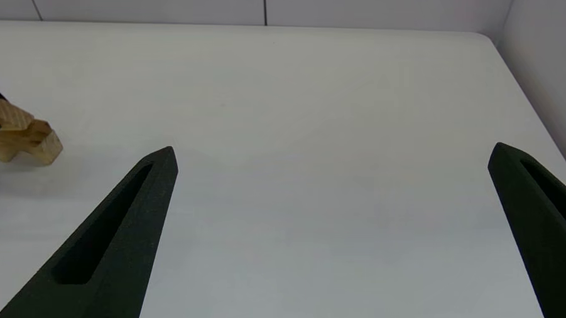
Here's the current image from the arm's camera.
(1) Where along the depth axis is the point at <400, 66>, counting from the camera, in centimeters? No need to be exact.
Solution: 59 centimeters.
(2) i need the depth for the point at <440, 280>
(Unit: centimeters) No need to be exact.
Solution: 32 centimeters.
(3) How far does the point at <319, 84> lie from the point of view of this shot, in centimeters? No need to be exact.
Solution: 56 centimeters.
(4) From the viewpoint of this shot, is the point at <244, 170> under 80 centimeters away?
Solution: Yep.
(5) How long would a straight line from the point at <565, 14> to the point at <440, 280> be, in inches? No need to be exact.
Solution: 16 inches.
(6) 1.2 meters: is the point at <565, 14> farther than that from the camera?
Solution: Nope.
